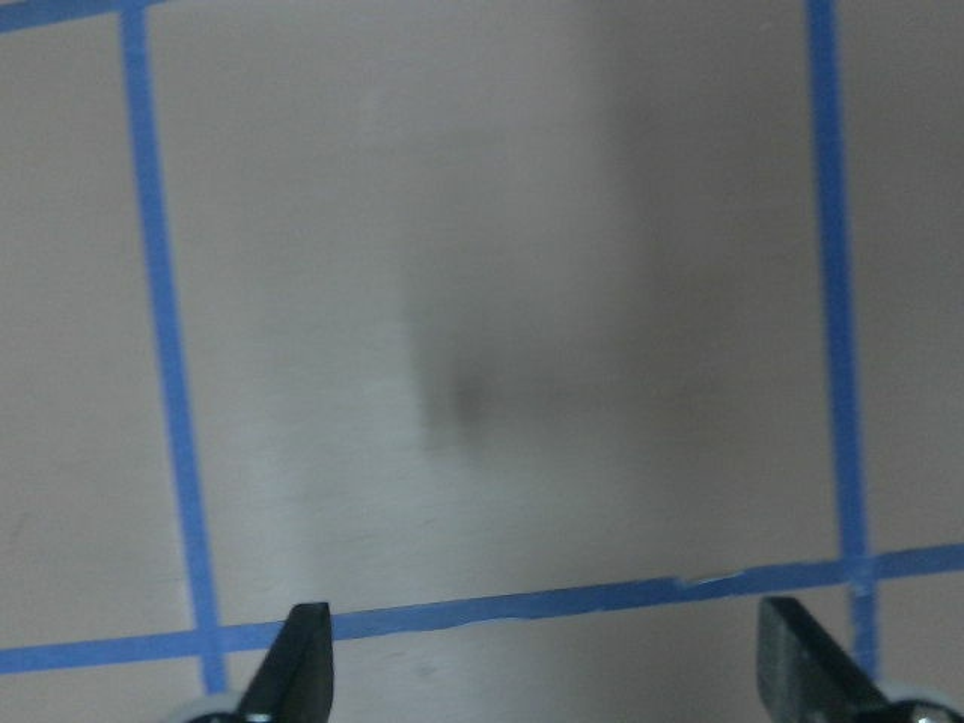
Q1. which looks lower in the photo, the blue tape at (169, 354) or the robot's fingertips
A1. the robot's fingertips

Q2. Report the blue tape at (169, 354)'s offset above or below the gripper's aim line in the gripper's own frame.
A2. up: 49 millimeters

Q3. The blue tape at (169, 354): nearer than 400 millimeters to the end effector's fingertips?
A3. yes

